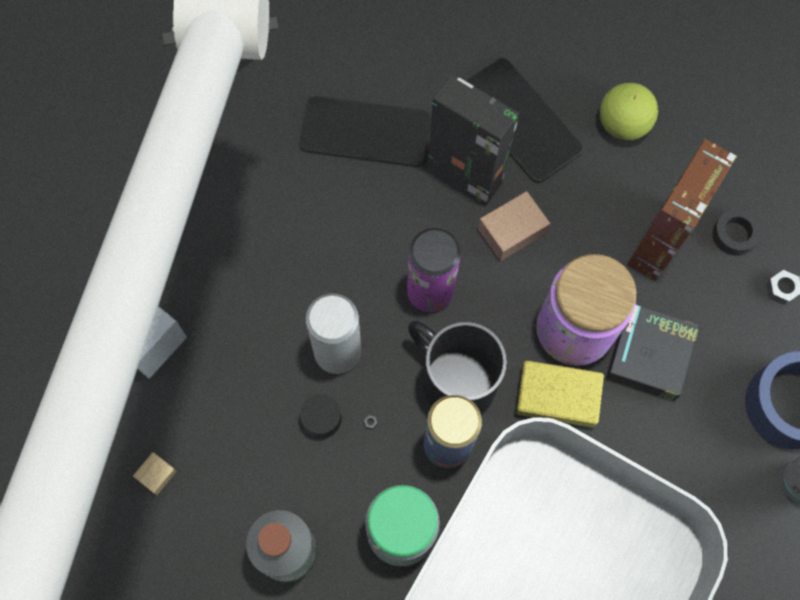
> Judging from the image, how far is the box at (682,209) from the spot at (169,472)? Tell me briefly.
I'd say 60.4 cm.
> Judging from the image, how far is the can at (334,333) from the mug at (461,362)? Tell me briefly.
I'd say 18.8 cm.
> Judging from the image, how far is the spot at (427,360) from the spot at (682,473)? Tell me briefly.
I'd say 31.6 cm.
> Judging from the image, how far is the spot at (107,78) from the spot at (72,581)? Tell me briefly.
I'd say 59.7 cm.
